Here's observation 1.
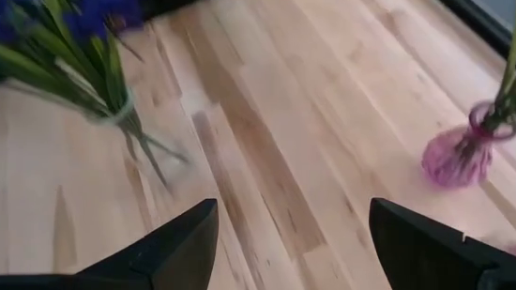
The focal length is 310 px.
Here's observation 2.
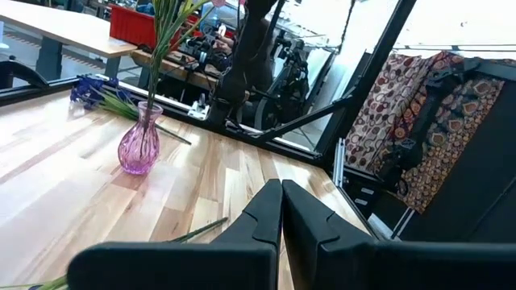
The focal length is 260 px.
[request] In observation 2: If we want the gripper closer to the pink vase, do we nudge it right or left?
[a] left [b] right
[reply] a
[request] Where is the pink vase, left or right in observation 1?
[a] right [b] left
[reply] a
